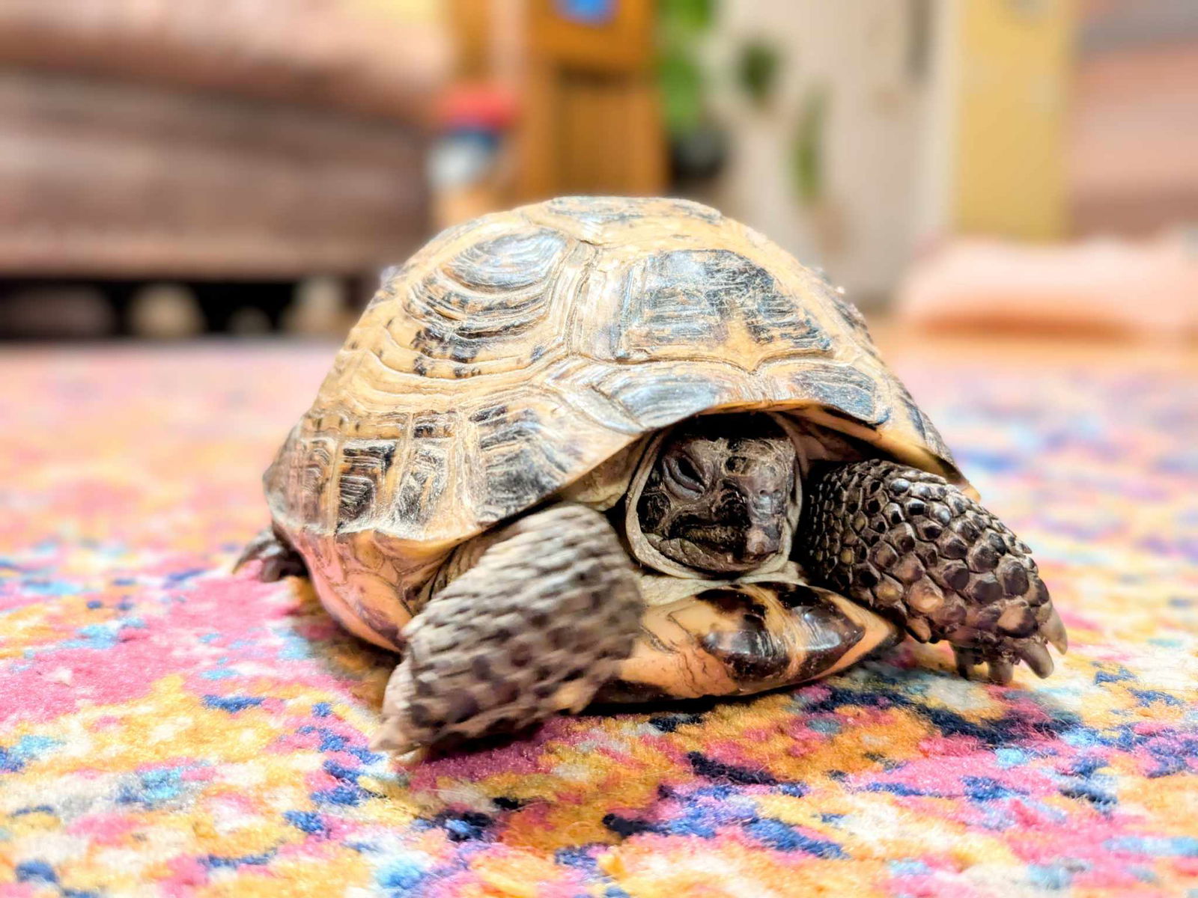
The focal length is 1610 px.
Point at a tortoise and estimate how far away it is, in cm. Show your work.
Position in the image: (628, 478)
Edges: (287, 442), (1023, 544)
Span in pixels = √((1023 − 287)² + (544 − 442)²) = 743 px
Physical span ≈ 13.5 cm
Distance = focal length × physical span / span in pixels = 1610 × 13.5 / 743 = 29.3 cm
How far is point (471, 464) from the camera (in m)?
0.282
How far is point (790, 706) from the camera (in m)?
0.293
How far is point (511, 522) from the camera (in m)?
0.280
